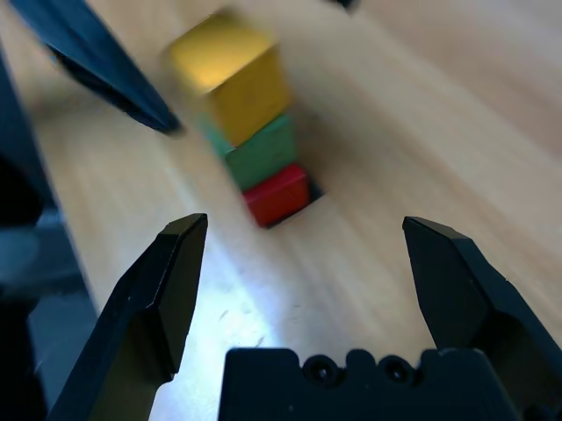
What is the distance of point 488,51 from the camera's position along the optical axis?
0.906 ft

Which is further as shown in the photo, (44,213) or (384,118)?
(44,213)

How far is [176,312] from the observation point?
0.305 ft

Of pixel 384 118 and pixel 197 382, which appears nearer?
pixel 197 382

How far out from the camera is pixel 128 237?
0.844 ft

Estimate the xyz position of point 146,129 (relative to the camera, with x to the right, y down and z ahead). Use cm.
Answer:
(-11.3, -7.1, 30.1)

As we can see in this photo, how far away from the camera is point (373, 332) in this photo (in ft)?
0.664

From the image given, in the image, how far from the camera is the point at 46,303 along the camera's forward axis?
0.449m

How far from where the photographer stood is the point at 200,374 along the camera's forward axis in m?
0.207

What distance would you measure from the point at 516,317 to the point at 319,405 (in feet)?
0.169

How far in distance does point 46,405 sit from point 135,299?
0.443 metres

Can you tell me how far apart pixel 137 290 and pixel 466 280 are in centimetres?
8.2

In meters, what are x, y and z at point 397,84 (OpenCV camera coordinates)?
(0.099, -0.102, 0.280)

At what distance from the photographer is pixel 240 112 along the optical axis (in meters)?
0.162

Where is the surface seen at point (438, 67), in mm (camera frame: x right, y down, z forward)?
(132, -116, 280)

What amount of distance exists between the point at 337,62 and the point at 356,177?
0.117 meters

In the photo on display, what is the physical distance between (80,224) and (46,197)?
1.103 m

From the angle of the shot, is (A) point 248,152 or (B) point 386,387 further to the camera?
(A) point 248,152

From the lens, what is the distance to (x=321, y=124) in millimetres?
276

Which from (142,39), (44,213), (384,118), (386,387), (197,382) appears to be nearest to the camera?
(386,387)

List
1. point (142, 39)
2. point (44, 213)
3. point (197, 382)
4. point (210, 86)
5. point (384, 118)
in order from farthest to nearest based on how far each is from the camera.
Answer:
point (44, 213), point (142, 39), point (384, 118), point (197, 382), point (210, 86)

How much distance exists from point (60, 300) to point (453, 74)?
20.36 inches

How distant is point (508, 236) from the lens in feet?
0.698
